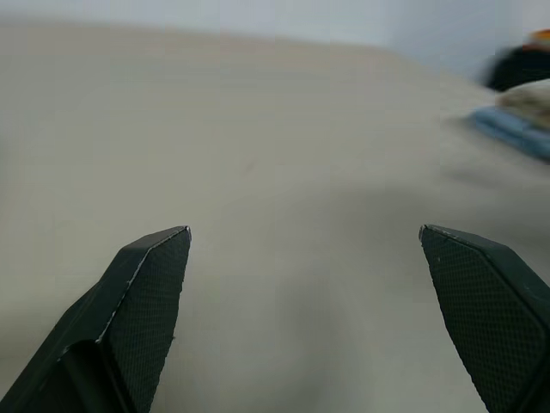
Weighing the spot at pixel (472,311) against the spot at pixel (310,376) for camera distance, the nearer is the spot at pixel (472,311).
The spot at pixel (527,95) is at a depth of 42 cm.
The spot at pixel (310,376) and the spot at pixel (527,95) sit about 48 cm from each other.
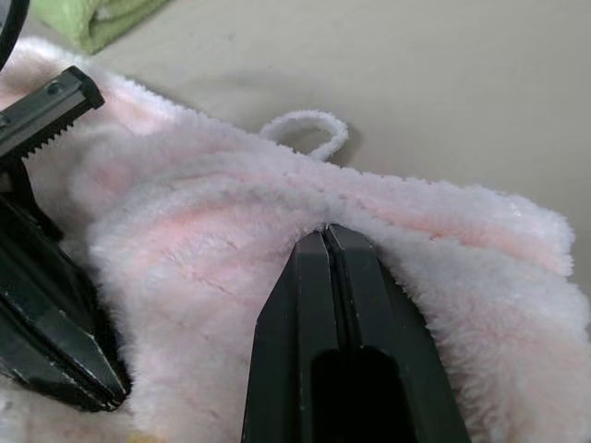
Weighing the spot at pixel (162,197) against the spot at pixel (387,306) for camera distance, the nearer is the spot at pixel (387,306).
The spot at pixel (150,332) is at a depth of 9 cm.
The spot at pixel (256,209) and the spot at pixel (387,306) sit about 5 cm from each other.
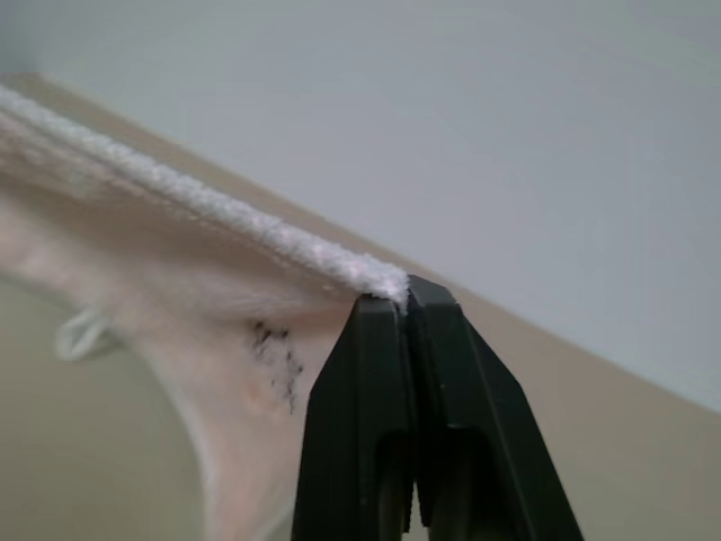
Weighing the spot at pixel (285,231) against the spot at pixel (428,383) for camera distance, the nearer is the spot at pixel (428,383).
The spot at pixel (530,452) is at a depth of 6 cm.
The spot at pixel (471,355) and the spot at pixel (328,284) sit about 4 cm from each other.
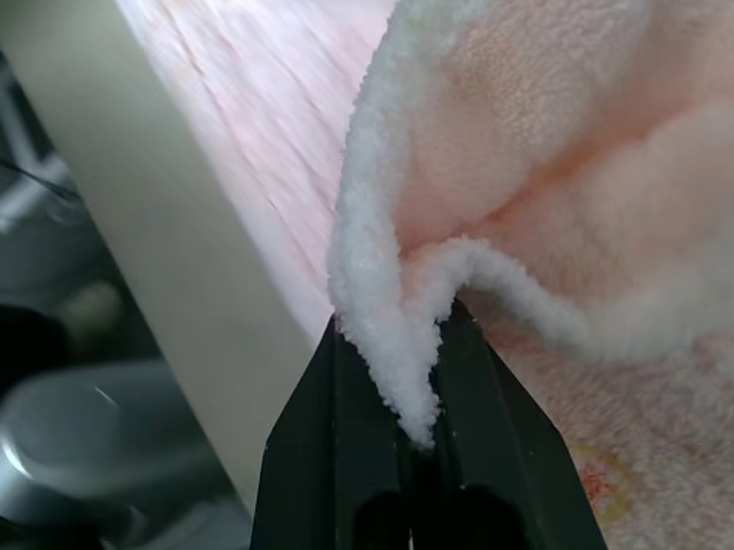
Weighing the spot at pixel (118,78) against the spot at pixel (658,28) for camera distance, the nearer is the spot at pixel (658,28).
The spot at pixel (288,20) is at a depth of 20 cm.
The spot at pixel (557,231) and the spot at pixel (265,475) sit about 6 cm from each other.
